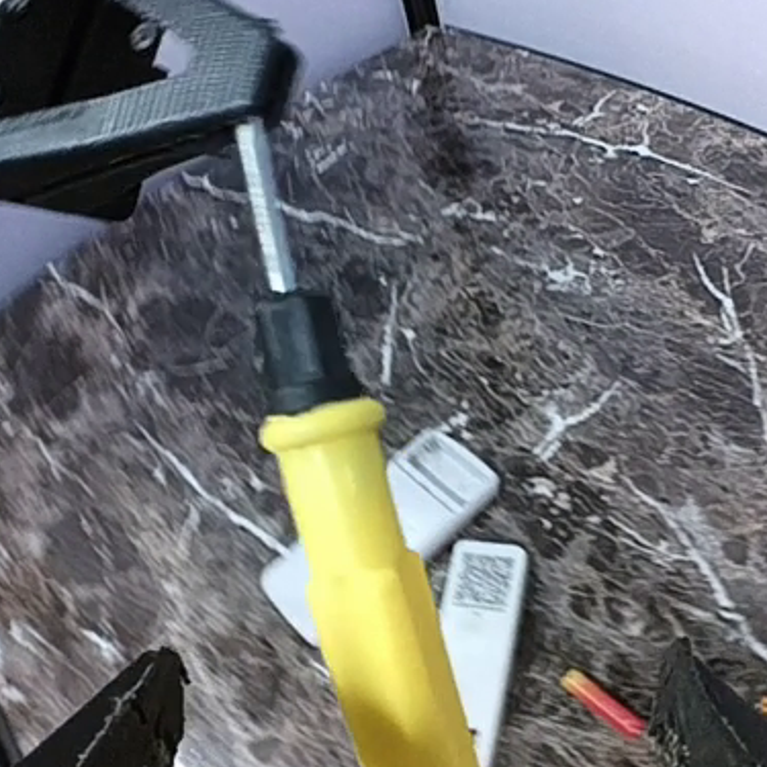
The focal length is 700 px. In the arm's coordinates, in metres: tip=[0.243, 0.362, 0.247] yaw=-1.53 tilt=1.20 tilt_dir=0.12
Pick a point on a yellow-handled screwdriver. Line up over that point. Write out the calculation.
Yellow-handled screwdriver: pixel (375, 626)
Spot straight below the gripper: (425, 704)
Gap right in the picture ~ -0.006 m
Gap up in the picture ~ 0.010 m
Picture right, in the arm's axes = (cos(yaw), sin(yaw)) = (cos(-1.53), sin(-1.53)) = (0.041, -0.999)
Picture up, in the arm's axes = (-sin(yaw), cos(yaw)) = (0.999, 0.041)
Move = gap right * picture right + gap up * picture up = -0.006 * (0.041, -0.999) + 0.010 * (0.999, 0.041) = (0.010, 0.006) m
Target = tip + move = (0.243, 0.362) + (0.010, 0.006) = (0.253, 0.368) m
Distance to move = sqrt(0.010**2 + 0.006**2) = 0.012 m
Lined up before moving (within 0.02 m)? 0.012 < 0.02, so yes
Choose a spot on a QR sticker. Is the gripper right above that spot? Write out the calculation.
QR sticker: pixel (487, 579)
Spot straight below the gripper: (425, 704)
Gap right in the picture ~ -0.011 m, ignoring height (the point only appears right of the landing spot because of the viewpoint)
Gap up in the picture ~ 0.109 m
Picture right, in the arm's axes = (cos(yaw), sin(yaw)) = (cos(-1.53), sin(-1.53)) = (0.041, -0.999)
Picture up, in the arm's axes = (-sin(yaw), cos(yaw)) = (0.999, 0.041)
Move = gap right * picture right + gap up * picture up = -0.011 * (0.041, -0.999) + 0.109 * (0.999, 0.041) = (0.108, 0.015) m
Target = tip + move = (0.243, 0.362) + (0.108, 0.015) = (0.351, 0.377) m
Distance to move = sqrt(0.108**2 + 0.015**2) = 0.109 m
Lined up (within 0.02 m)? 0.109 >= 0.02, so no
